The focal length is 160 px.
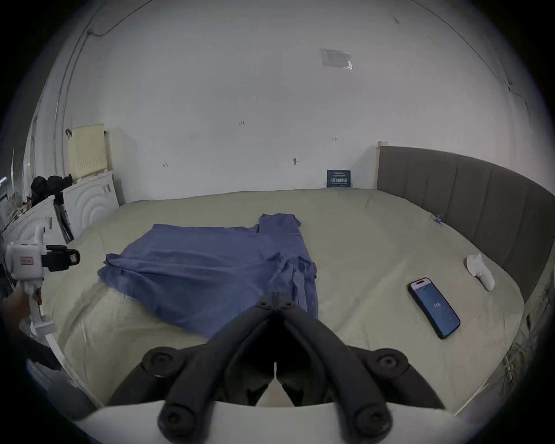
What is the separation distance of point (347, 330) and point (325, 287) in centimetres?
10.0

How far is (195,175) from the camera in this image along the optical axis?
1080mm

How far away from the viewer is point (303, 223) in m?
0.557

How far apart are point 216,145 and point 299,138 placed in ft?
1.848

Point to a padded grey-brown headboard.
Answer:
(468, 192)

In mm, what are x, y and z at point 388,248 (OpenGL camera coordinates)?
(303, -72, -380)

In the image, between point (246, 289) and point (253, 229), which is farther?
point (253, 229)

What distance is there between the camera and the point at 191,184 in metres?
1.108

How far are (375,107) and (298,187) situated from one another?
33.70 inches

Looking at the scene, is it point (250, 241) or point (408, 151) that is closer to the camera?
point (250, 241)

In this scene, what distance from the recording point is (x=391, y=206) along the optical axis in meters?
0.625

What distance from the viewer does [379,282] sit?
287mm

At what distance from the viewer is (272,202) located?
0.808 meters

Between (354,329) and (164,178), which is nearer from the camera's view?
(354,329)

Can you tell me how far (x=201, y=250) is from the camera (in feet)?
1.382

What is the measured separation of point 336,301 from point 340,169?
100.3cm

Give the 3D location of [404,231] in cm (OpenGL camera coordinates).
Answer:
(41.4, -3.1, -43.4)

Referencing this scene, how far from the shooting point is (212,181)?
43.48 inches
